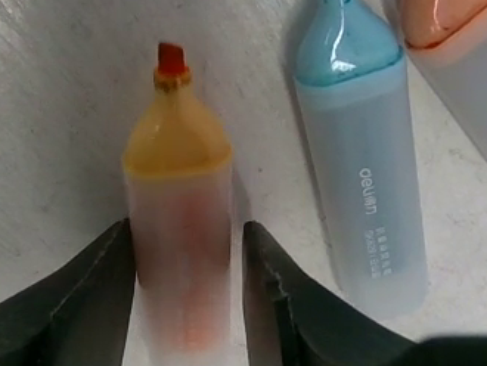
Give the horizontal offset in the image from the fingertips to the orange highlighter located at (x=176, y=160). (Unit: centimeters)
0.1cm to the left
